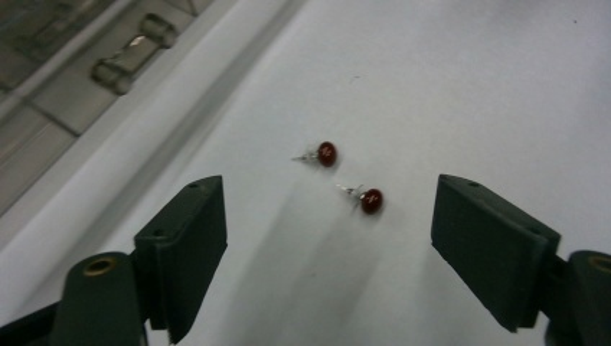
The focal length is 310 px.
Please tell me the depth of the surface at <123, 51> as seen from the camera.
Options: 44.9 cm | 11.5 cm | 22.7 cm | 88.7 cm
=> 11.5 cm
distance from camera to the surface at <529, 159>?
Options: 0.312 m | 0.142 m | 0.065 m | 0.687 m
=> 0.142 m
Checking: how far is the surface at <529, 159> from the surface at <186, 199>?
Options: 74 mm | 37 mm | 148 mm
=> 148 mm
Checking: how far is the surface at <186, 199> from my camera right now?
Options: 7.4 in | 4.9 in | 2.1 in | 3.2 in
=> 3.2 in
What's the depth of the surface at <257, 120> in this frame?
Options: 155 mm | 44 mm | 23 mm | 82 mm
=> 155 mm
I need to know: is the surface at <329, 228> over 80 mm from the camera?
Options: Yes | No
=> Yes
